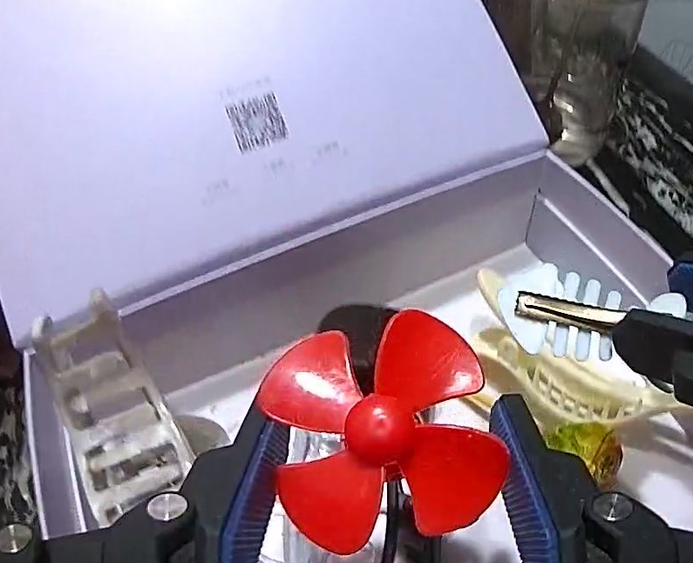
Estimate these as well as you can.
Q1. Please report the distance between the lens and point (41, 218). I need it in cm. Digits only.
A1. 16.9

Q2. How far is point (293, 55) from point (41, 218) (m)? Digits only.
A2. 0.111

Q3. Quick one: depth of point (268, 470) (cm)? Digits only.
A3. 10.1

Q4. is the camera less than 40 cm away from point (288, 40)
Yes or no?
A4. yes

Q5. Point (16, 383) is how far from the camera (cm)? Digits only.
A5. 22.6

